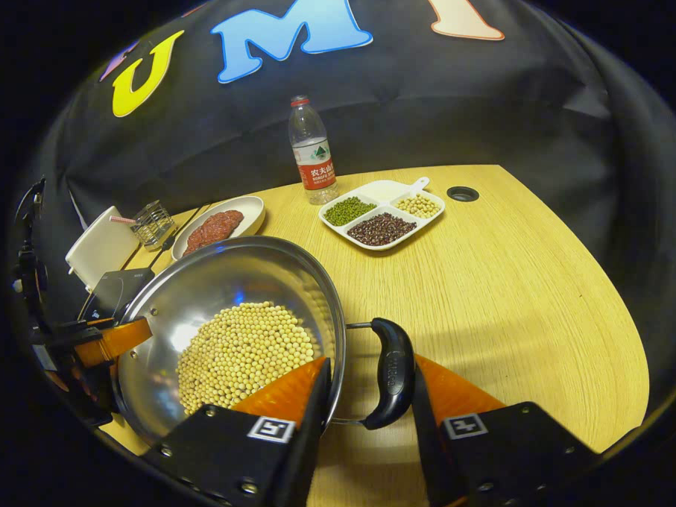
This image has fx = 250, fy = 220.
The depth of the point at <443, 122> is 38.3 centimetres.
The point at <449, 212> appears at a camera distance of 32.0 centimetres.
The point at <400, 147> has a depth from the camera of 44.6 centimetres.
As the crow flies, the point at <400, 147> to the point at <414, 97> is 13.3 centimetres.
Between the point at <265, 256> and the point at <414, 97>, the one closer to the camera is the point at <265, 256>.
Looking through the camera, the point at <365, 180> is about 46.9 centimetres away.
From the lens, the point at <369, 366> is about 17.9 centimetres away.
